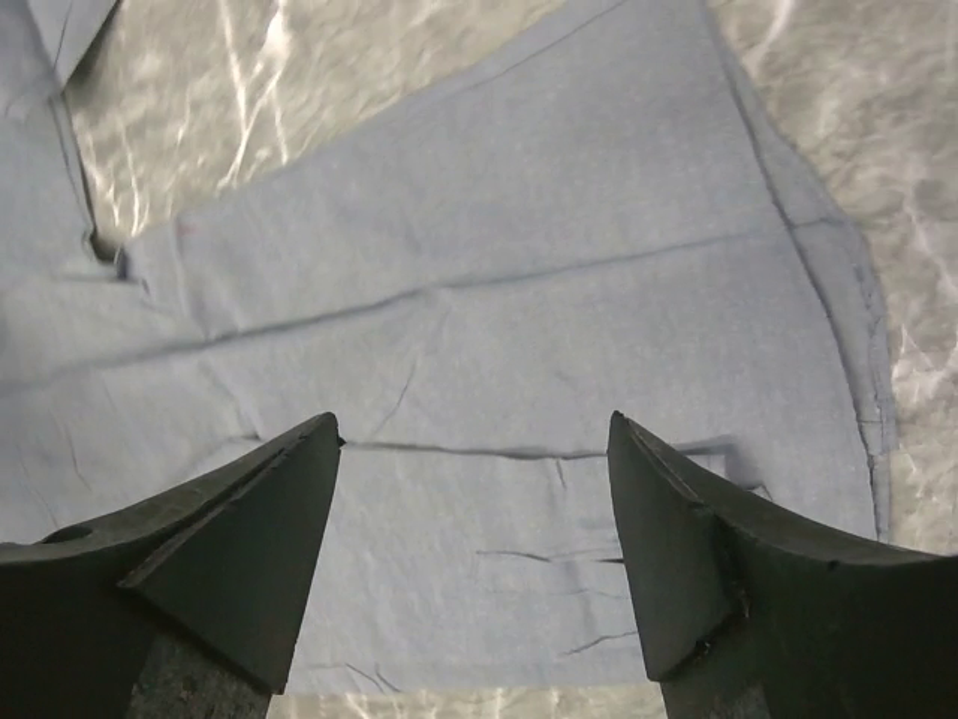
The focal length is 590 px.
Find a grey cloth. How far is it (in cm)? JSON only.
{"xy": [577, 232], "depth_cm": 27.2}
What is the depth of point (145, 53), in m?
0.299
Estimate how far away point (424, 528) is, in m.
0.348
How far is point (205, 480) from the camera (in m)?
0.099
